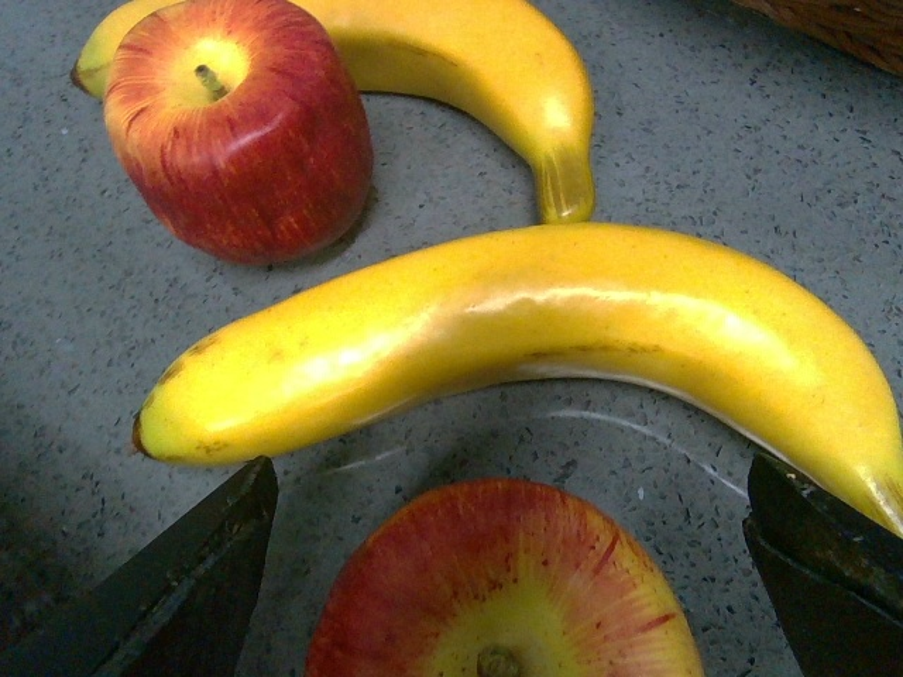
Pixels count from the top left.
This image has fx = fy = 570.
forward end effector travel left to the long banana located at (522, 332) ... 4.1 cm
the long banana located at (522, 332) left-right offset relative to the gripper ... Right 0.8 cm
